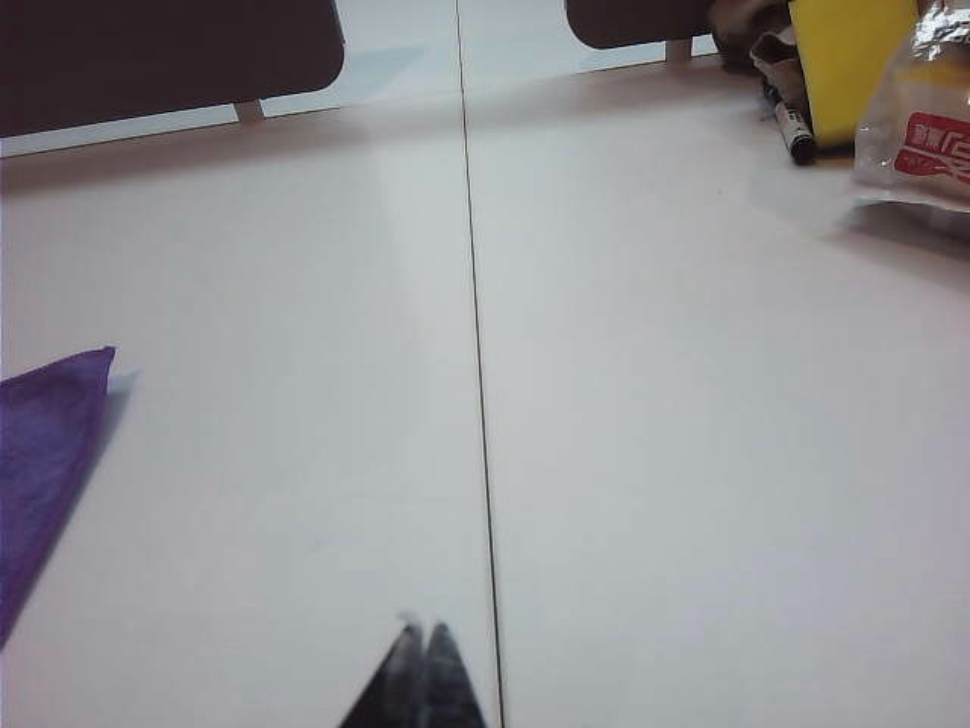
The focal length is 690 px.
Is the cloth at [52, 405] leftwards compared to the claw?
Yep.
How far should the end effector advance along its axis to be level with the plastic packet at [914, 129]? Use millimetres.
~296 millimetres.
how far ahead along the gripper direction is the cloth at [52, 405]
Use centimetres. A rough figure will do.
~21 centimetres.
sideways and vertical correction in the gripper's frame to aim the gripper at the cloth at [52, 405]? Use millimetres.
209 millimetres to the left, 112 millimetres down.
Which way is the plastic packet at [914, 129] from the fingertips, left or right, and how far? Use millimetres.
212 millimetres to the right.
